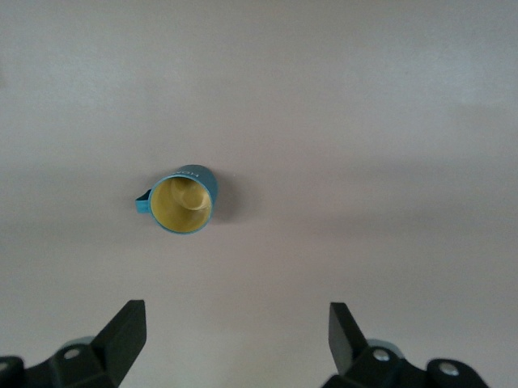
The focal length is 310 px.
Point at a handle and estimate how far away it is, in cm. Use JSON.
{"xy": [142, 201], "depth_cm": 41.6}
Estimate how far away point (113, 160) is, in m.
0.480
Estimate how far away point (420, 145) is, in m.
0.484
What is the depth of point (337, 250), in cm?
52.8
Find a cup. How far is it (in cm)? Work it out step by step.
Position in the image: (180, 201)
Opposite edges: (158, 223), (214, 175)
Apparent span = √((214 − 158)² + (223 − 175)²) = 74 px
Real span ≈ 10.8 cm
Depth = focal length × real span / apparent span = 310 × 10.8 / 74 = 45.2 cm
